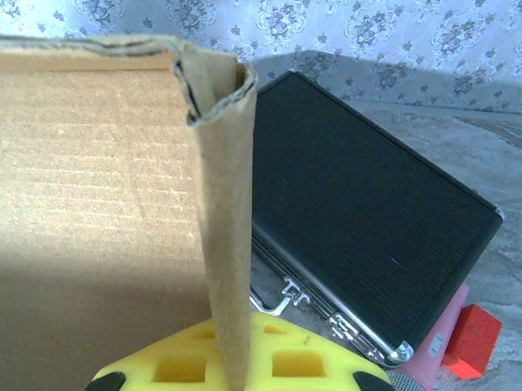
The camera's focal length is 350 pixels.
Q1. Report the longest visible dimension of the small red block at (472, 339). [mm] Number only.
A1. 68

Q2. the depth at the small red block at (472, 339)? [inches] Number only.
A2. 12.6

